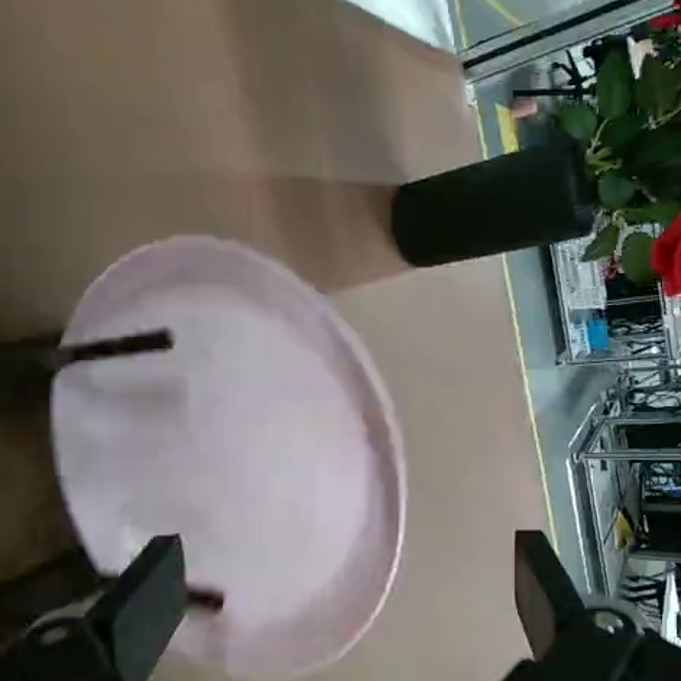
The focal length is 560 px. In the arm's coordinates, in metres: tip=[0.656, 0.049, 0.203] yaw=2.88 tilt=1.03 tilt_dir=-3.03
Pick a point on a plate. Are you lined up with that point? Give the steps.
Plate: at (247, 441)
Spot straight below the gripper: (20, 504)
Error right in the image: about 0.042 m
Error up in the image: about 0.028 m
Image right, in the arm's axes = (cos(yaw), sin(yaw)) = (cos(2.88), sin(2.88)) = (-0.966, 0.259)
Image up, in the arm's axes = (-sin(yaw), cos(yaw)) = (-0.259, -0.966)
Move = error right * image right + error up * image up = 0.042 * (-0.966, 0.259) + 0.028 * (-0.259, -0.966) = (-0.048, -0.016) m
Goal = tip + move = (0.656, 0.049) + (-0.048, -0.016) = (0.608, 0.033) m
Distance to move = sqrt((-0.048)^2 + (-0.016)^2) = 0.051 m
Lined up (within 0.02 m)? 0.051 >= 0.02, so no
